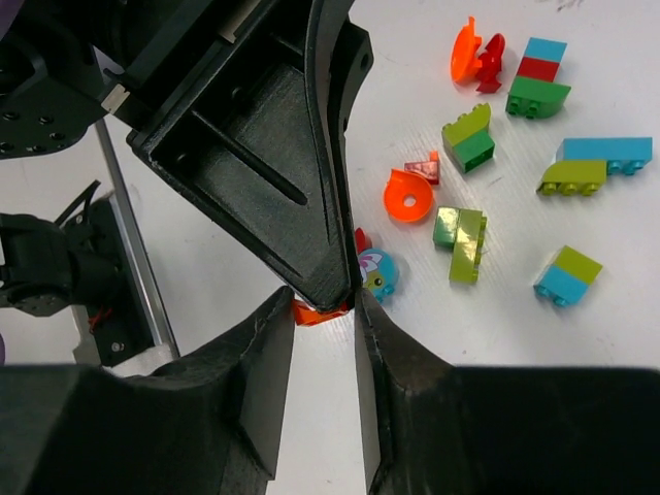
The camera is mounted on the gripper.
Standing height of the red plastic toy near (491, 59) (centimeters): 3
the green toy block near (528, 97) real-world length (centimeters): 5
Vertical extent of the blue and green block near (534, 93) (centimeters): 3
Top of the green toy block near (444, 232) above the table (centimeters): 3
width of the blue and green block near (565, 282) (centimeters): 3
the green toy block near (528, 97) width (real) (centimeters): 3
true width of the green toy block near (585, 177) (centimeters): 3
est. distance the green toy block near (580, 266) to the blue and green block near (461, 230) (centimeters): 10
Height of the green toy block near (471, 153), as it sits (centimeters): 3
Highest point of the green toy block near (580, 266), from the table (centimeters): 3
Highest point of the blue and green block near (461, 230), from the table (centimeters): 3
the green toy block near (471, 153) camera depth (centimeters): 36
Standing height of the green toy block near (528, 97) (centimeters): 3
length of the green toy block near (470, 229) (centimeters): 6
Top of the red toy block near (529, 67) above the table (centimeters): 3
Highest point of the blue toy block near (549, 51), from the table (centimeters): 3
